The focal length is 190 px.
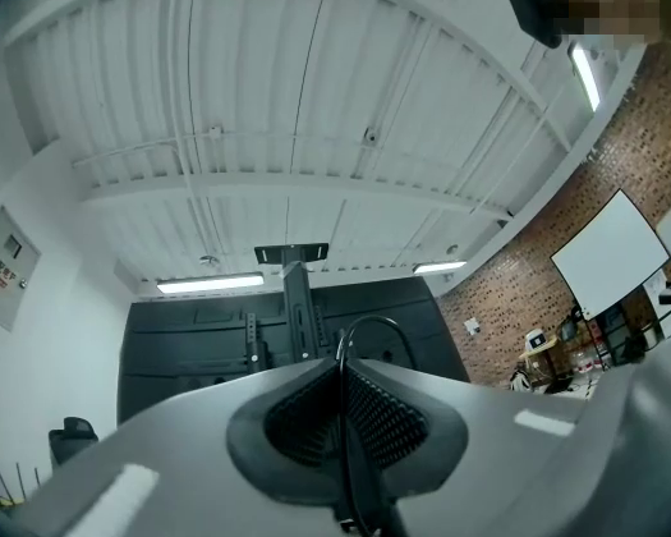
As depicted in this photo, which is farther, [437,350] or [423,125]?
[423,125]

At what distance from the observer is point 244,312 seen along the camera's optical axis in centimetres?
57.5

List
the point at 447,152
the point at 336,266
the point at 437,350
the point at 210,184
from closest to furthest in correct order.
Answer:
the point at 437,350, the point at 210,184, the point at 447,152, the point at 336,266

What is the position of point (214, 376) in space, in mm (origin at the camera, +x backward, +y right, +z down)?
(-379, -287, 256)

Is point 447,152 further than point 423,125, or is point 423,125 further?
point 447,152

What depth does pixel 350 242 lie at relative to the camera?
2.471 m

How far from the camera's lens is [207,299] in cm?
58.7

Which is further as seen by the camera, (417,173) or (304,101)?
(417,173)

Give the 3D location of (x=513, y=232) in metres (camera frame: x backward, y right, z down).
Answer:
(-2.522, 2.975, -0.604)

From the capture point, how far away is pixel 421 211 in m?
2.237

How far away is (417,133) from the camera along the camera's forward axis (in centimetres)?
138.8

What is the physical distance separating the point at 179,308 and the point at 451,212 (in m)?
2.946

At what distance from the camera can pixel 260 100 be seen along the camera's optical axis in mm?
978

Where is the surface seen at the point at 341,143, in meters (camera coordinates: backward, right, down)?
(-1.377, 0.050, -0.996)

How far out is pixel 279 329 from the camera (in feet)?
1.827

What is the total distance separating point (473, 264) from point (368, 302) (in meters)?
3.702

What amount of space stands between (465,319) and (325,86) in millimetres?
4316

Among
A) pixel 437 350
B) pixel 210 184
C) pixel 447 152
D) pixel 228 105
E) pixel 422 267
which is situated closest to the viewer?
pixel 437 350

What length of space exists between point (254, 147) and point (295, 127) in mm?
343

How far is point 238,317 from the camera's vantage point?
1.833 feet

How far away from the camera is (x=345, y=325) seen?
596 mm

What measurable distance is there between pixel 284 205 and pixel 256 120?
2.620ft

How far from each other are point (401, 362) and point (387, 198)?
1.589 metres
